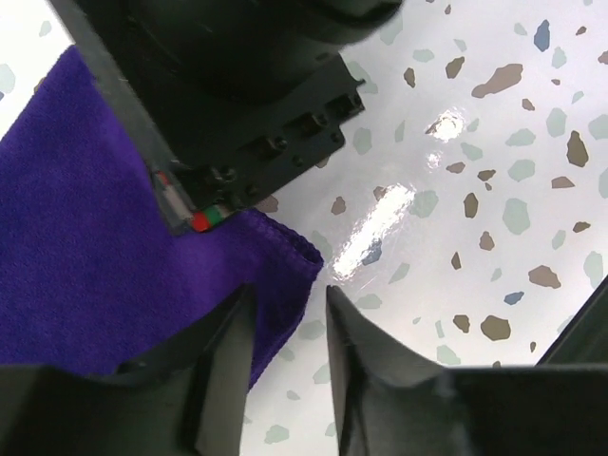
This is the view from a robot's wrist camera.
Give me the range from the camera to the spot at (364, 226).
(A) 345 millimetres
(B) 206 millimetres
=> (B) 206 millimetres
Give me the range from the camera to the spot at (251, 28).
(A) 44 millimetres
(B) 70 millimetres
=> (B) 70 millimetres
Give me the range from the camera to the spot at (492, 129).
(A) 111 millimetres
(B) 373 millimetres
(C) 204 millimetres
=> (C) 204 millimetres
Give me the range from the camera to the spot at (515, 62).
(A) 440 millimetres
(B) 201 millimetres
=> (B) 201 millimetres
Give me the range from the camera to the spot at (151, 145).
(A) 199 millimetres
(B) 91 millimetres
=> (B) 91 millimetres
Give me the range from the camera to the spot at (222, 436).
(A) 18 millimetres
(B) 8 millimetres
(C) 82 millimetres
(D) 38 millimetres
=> (C) 82 millimetres
